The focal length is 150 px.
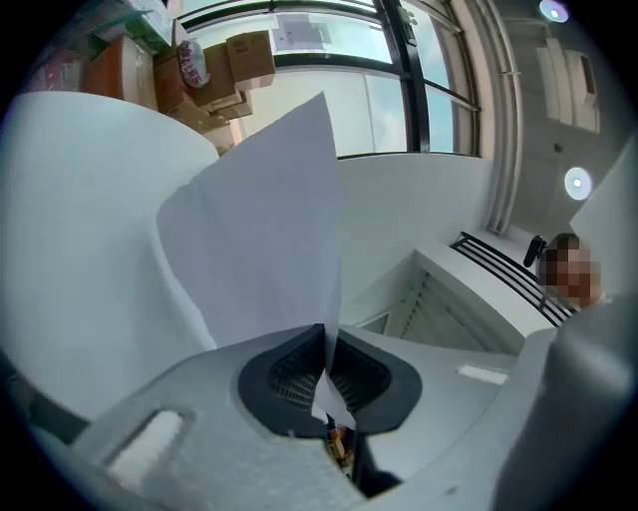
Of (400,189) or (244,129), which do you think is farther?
(400,189)

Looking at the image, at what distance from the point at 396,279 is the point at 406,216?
37.06 inches

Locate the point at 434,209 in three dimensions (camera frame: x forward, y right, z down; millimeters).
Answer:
(1522, 1354, -523)

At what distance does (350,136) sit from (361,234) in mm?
934

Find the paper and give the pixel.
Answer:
[264,226]

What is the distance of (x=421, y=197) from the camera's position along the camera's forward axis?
4.532 feet

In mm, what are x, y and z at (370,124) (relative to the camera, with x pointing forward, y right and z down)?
(1158, 476, -1244)

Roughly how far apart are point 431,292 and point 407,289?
0.382 m

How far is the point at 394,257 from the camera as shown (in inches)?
67.59

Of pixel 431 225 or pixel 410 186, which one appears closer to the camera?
pixel 410 186

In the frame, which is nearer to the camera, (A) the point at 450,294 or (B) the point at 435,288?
(A) the point at 450,294

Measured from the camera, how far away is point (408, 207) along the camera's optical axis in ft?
4.580

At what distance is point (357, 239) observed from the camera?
1.416 metres

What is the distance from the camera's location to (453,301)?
1566mm

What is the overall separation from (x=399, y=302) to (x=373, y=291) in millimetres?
853

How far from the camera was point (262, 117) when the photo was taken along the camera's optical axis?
0.914m

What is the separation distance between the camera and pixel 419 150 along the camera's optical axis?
1336 millimetres

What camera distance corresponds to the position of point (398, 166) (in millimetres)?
1142
